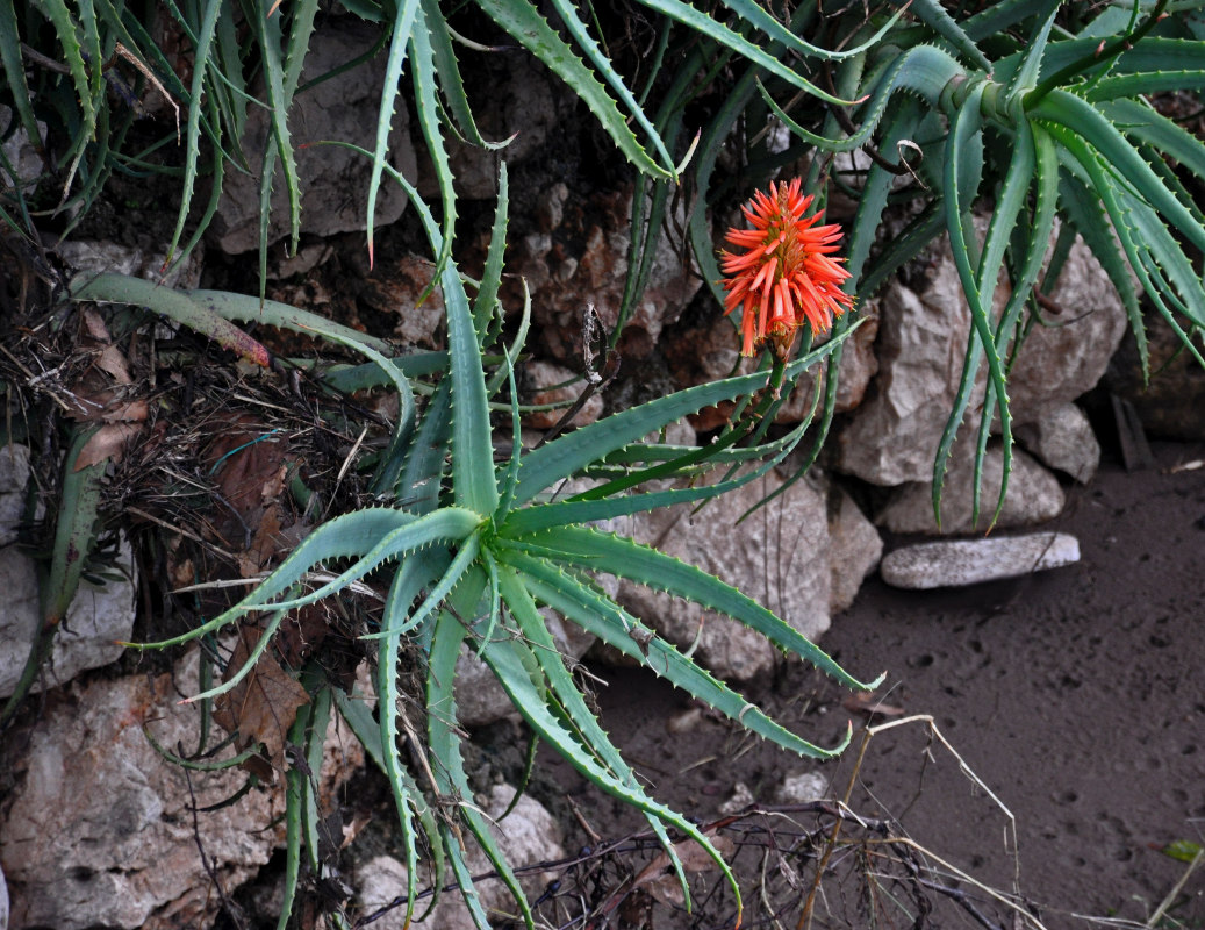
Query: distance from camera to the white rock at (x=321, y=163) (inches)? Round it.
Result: 44 inches
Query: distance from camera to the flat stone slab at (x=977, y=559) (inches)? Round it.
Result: 64 inches
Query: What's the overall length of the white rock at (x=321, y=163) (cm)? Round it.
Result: 20 centimeters
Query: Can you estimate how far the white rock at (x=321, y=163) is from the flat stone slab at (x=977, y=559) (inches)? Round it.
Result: 35 inches
